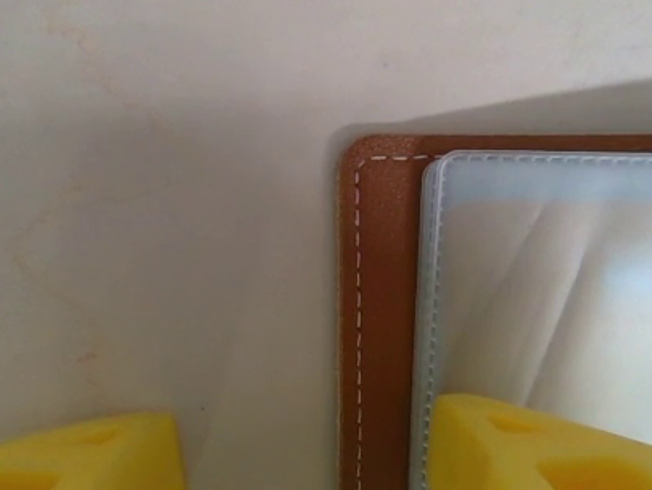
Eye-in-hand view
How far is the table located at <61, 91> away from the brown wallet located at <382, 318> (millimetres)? 52 mm
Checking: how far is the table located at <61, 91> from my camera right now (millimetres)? 74 mm
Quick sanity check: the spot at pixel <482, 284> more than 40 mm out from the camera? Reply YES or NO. YES
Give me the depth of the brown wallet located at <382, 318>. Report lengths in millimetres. 90 mm
